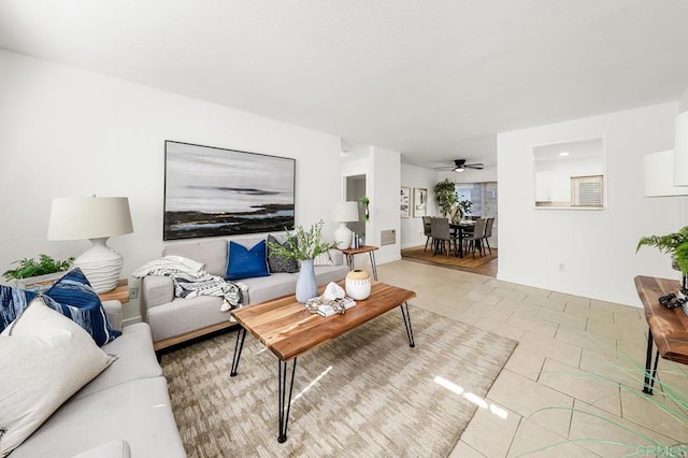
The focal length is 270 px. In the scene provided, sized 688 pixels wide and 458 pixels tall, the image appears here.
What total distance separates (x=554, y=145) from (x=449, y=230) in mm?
2675

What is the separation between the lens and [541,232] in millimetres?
3982

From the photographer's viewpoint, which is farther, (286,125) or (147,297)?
(286,125)

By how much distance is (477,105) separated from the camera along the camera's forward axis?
3.19 m

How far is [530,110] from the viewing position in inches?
130

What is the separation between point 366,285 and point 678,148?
1.70 meters

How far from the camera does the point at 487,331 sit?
103 inches

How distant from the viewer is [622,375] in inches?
77.6

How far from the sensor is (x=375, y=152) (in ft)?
17.5

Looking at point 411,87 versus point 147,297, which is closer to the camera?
point 147,297

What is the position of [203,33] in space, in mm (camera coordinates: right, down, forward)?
(-1010, -1405, 1960)

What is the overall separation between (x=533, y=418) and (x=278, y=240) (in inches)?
112

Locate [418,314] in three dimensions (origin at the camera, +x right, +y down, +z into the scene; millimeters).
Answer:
(826, 945, 3010)

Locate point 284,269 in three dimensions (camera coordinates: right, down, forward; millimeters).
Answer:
(-693, 468, 3160)

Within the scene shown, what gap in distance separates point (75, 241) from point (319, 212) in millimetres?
2771

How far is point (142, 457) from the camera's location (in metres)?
0.91

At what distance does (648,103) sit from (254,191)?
471cm

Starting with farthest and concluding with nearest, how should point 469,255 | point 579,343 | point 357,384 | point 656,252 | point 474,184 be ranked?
point 474,184 > point 469,255 > point 656,252 > point 579,343 > point 357,384

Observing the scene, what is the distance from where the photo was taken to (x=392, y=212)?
5.81 metres

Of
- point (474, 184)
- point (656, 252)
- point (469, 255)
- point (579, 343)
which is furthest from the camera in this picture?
point (474, 184)

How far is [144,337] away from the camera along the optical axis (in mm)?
1684

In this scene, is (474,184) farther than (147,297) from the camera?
Yes

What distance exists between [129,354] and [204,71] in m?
2.32
